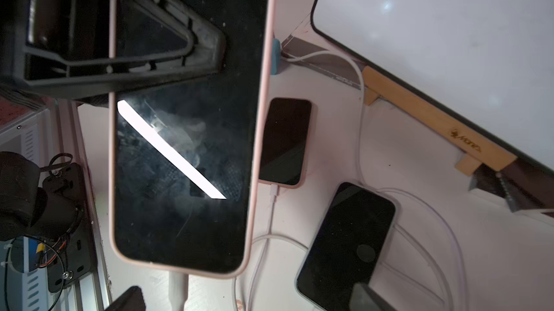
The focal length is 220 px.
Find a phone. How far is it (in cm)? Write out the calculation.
Pixel: (355, 227)
Edges: (320, 308), (369, 190)
Size in pixels = sqrt((369 - 320)**2 + (308 - 190)**2) = 128 px
Actual size ~ 15.0 cm
Depth = focal length * actual size / size in pixels = 220 * 15.0 / 128 = 25.8 cm
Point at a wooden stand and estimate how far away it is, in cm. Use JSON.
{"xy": [483, 151], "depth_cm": 24.9}
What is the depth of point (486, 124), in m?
0.26
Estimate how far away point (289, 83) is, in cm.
40.8
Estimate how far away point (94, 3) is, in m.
0.10
